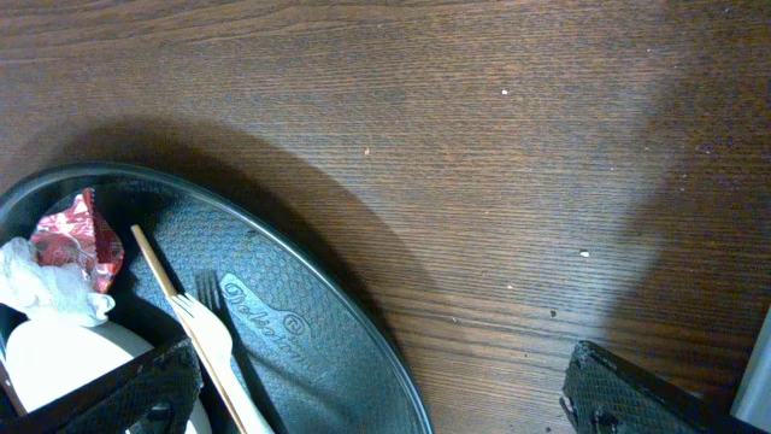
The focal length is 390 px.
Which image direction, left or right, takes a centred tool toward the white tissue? Left.
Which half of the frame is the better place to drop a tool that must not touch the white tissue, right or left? Right.
